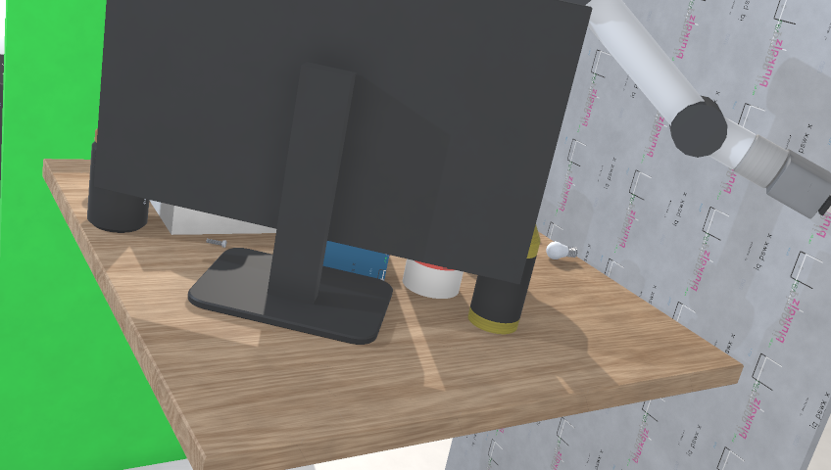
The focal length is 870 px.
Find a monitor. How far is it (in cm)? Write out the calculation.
Location: (339, 137)
Edges: (95, 172), (549, 172)
Size in pixels = 549 - 95 = 454 px
Actual size: about 52.2 cm
Distance from the camera = focal length * actual size / size in pixels = 870 * 52.2 / 454 = 100.0 cm
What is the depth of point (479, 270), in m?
1.004
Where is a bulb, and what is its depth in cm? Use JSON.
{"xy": [561, 251], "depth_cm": 132.0}
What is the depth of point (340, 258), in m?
1.121
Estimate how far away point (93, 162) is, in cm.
108.7
